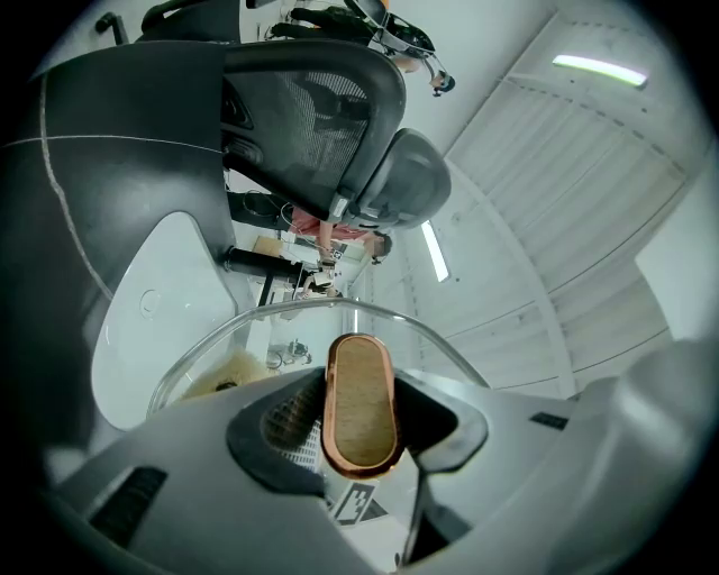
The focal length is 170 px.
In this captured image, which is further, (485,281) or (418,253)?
(418,253)

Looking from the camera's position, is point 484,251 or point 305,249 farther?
point 305,249

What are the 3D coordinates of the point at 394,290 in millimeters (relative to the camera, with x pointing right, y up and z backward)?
(762, -126, -3635)

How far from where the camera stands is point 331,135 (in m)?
0.22

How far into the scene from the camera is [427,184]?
0.31 m

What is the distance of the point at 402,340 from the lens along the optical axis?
301.4cm

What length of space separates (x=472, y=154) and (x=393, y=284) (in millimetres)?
2972

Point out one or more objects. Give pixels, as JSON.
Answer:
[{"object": "white ribbed ceiling", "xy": [539, 203]}]

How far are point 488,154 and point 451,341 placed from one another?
9.516ft

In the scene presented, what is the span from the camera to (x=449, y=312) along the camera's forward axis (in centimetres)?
221.1

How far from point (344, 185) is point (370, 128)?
13.0 cm

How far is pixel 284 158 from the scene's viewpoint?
33.3 cm

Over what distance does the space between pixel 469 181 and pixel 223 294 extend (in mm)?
3041

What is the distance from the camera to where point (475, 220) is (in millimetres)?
2041

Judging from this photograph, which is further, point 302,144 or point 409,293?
point 409,293

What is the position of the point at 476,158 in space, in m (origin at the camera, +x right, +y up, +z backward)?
(1.909, 2.055, -2.055)

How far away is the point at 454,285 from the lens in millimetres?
2245

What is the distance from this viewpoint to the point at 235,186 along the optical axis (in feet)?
4.87
